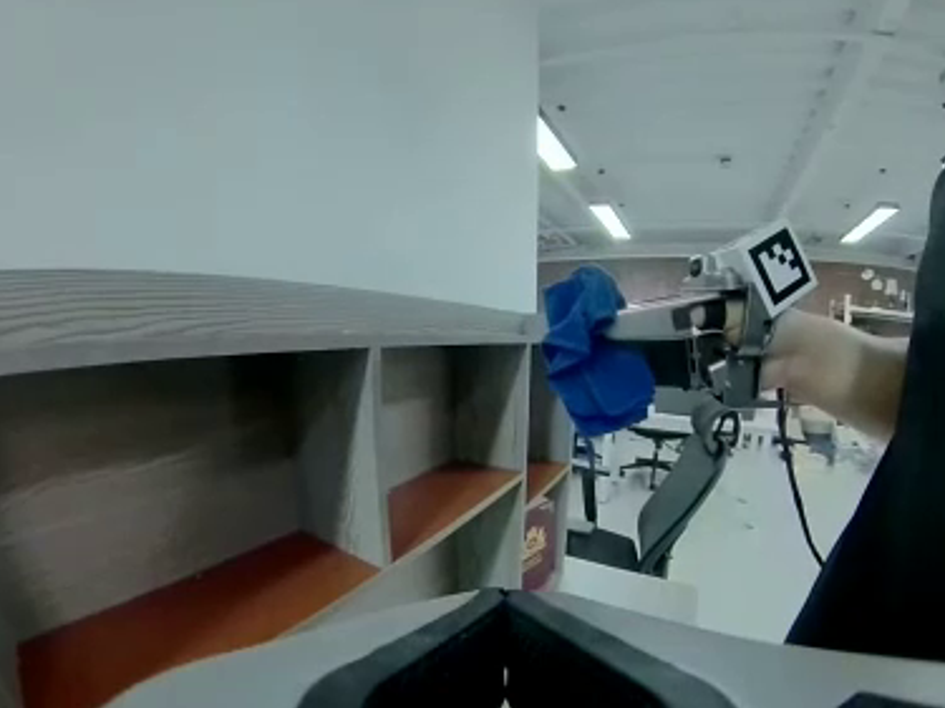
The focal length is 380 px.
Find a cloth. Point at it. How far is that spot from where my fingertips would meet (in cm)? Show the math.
Where the fingertips would meet: at (526, 577), depth ~ 11.0 cm
Cloth: at (603, 381), depth ~ 32.8 cm
Ahead = object depth - fingertip depth = 32.8 - 11.0 = 21.8 cm
Right of the fingertips ~ 8.3 cm
Down from the fingertips ~ -7.2 cm
Total distance = sqrt(ahead**2 + right**2 + down**2) = sqrt(21.8**2 + 8.3**2 + (-7.2)**2) = 24.4 cm
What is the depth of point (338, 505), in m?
0.35
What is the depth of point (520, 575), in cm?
64.0
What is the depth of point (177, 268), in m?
0.25
